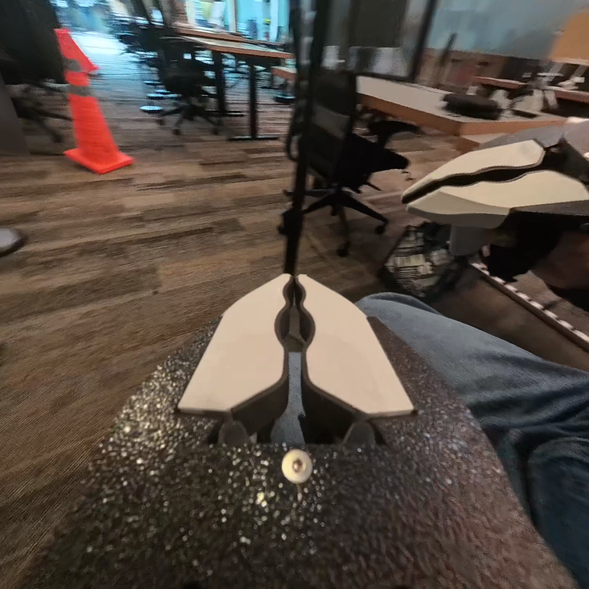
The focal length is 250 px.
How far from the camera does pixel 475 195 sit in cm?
15.5

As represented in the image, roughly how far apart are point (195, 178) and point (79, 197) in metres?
0.74

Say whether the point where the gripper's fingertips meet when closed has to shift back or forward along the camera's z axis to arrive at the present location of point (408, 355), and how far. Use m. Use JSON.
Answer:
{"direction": "back", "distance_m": 0.064}

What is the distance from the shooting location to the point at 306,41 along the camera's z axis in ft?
3.15

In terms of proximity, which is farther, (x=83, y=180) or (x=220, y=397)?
(x=83, y=180)

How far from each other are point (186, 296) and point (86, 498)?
1098mm

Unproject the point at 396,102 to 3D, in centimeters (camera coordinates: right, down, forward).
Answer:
(35.0, -66.2, 85.0)

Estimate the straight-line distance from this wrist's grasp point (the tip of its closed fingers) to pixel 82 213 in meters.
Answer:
1.80

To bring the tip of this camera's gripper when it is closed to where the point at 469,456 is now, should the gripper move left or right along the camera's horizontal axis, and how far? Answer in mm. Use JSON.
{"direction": "right", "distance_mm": 39}

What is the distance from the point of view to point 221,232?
4.682 ft

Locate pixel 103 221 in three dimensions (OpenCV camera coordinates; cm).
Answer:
(-106.5, -40.8, 137.8)

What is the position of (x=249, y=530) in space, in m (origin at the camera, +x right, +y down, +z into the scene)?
(-0.008, 0.040, 0.042)

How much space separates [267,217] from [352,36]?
4.411 feet

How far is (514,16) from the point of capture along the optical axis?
3.31 m

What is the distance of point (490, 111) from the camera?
0.75m

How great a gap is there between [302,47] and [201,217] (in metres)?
0.95

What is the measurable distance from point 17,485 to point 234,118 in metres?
3.85

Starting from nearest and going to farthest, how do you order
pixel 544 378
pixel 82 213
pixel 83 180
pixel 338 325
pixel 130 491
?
pixel 130 491, pixel 338 325, pixel 544 378, pixel 82 213, pixel 83 180

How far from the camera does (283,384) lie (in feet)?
0.23

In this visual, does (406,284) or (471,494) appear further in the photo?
(406,284)

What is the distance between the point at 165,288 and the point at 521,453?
1.16 metres

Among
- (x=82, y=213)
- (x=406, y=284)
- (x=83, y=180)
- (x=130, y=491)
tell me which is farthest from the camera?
(x=83, y=180)

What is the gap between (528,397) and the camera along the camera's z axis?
0.25 meters

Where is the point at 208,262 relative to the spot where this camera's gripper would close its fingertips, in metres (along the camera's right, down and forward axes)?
(-0.430, -0.149, 1.085)

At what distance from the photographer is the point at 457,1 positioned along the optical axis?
377.2cm

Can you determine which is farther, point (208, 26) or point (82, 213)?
point (208, 26)

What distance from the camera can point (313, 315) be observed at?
0.10m
